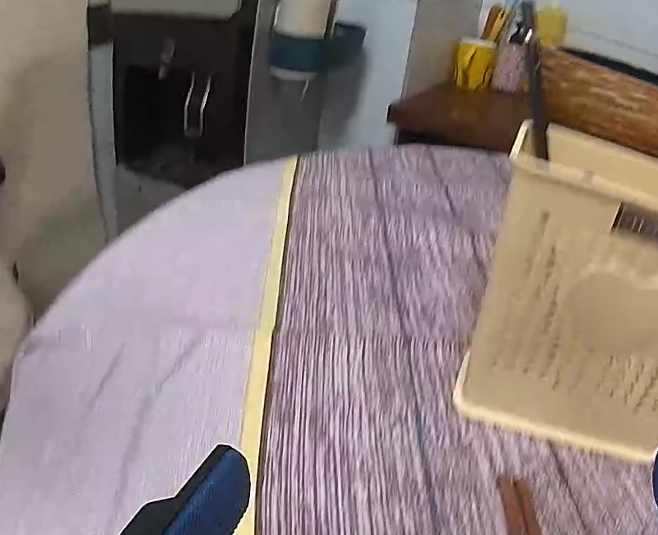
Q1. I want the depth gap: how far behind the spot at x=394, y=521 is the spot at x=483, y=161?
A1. ~40.3 cm

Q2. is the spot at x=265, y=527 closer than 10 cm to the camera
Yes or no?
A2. no

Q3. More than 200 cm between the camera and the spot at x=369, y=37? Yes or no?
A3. no

